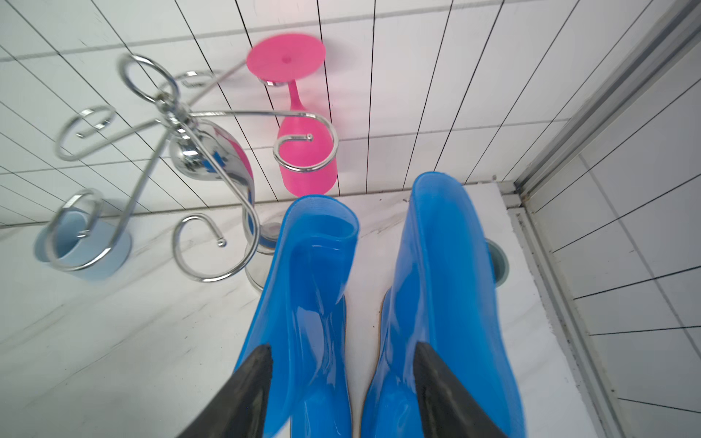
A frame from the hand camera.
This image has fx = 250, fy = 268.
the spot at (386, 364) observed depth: 13.1 inches
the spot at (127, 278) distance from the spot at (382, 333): 18.5 inches
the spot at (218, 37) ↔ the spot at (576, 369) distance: 25.4 inches
